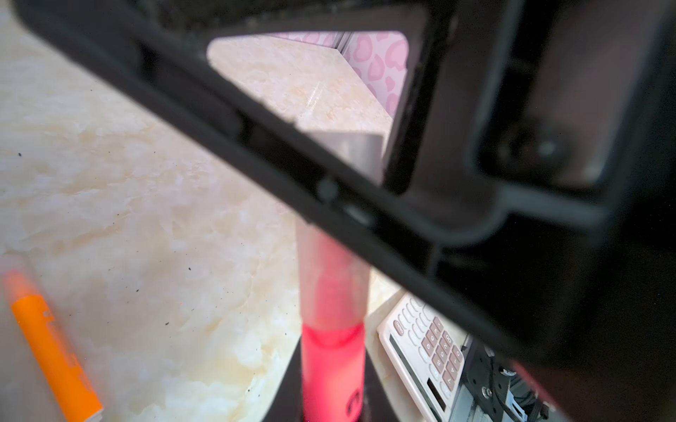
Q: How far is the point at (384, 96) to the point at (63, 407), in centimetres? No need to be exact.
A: 81 centimetres.
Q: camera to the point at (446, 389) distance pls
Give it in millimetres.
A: 294 millimetres.
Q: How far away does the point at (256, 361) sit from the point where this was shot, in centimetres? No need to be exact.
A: 23 centimetres.
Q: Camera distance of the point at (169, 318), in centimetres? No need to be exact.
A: 21 centimetres.
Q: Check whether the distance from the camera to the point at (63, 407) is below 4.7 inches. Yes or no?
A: No.
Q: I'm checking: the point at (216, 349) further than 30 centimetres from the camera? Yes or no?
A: No.
